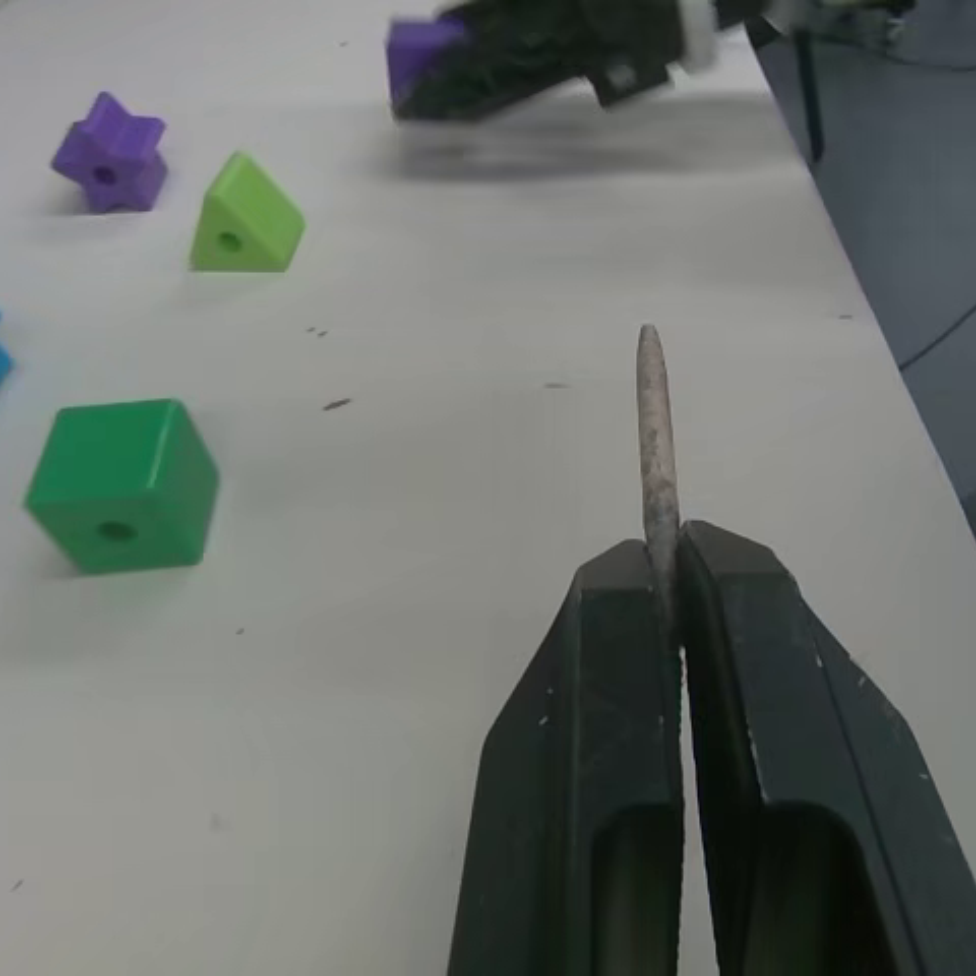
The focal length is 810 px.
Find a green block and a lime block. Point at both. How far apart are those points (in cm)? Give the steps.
Green block: at (120, 482), depth ≈ 17.4 cm
Lime block: at (245, 214), depth ≈ 25.9 cm
Gap in the image plane ≈ 8.8 cm
Depth gap = 25.9 − 17.4 = 8.5 cm
Straight-line distance = √(gap in the image plane² + depth gap²) = √(8.8² + 8.5²) = 12.2 cm
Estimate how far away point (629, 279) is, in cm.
26.8
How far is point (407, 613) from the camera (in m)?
0.185
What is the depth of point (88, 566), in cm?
18.8
